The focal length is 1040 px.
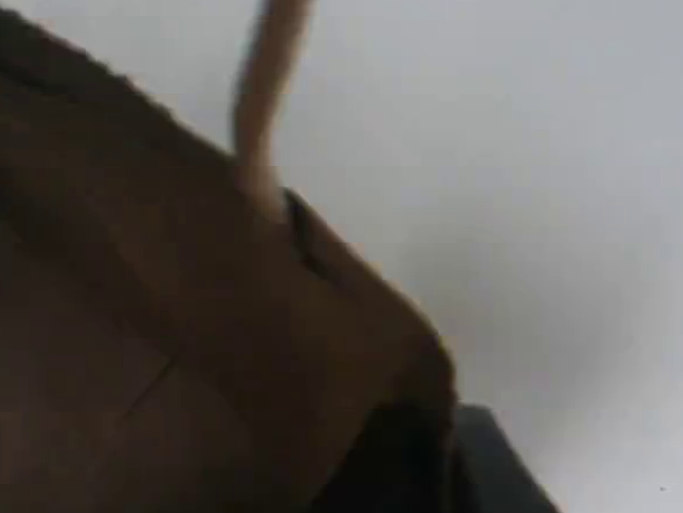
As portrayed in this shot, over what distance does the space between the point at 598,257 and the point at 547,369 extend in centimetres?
3.6

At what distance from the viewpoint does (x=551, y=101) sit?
12.07 inches

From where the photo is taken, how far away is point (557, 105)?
30.5 cm

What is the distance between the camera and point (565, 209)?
0.30 m

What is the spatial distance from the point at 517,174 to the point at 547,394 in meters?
0.07

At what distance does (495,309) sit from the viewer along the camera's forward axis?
0.31 meters

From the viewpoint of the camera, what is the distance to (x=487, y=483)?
0.10 metres

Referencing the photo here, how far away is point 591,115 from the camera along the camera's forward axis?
0.30m

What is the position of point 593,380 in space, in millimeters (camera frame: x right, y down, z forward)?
(71, 35, 288)

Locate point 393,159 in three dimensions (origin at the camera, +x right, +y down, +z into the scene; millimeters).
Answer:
(18, -33, 350)

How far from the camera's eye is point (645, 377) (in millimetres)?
276

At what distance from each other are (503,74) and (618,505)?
134 millimetres

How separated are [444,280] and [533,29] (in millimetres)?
82

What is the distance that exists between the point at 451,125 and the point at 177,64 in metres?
0.12

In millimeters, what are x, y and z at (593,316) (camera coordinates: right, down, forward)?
(71, 17, 289)

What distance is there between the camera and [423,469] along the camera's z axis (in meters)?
0.10

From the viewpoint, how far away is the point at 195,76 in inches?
15.77

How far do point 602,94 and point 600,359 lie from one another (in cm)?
7.6
